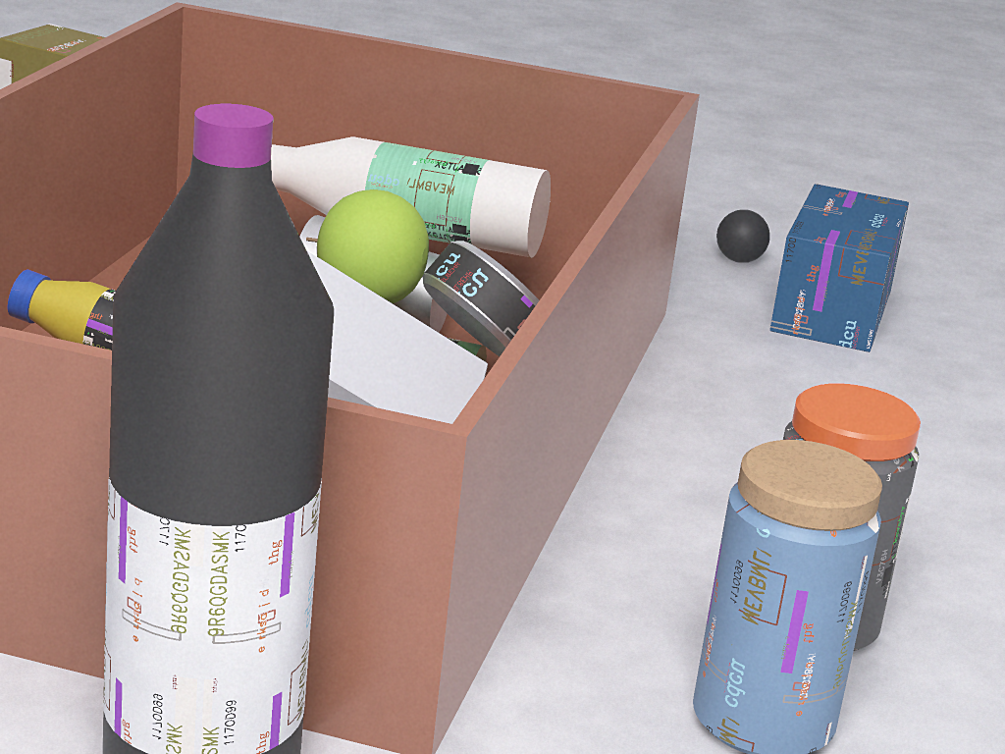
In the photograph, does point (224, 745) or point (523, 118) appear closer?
point (224, 745)

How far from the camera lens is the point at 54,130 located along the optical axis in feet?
4.124

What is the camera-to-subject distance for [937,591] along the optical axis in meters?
1.089

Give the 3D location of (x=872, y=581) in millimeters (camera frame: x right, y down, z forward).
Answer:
(193, 107, 995)

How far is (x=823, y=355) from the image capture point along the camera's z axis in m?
1.386

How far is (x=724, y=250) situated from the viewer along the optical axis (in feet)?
5.019

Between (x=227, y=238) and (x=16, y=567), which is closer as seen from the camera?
(x=227, y=238)

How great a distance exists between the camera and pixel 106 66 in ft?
4.312

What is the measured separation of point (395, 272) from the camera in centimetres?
115.3

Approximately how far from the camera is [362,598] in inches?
34.14

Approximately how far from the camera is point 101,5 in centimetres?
205.3

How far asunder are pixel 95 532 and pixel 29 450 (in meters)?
0.049

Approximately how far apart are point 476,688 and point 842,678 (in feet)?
0.590

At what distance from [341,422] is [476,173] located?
0.472m

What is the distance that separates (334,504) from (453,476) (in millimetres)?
60

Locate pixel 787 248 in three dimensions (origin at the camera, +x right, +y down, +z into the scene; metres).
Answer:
(0.207, -0.093, 1.389)

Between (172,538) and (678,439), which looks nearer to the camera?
(172,538)
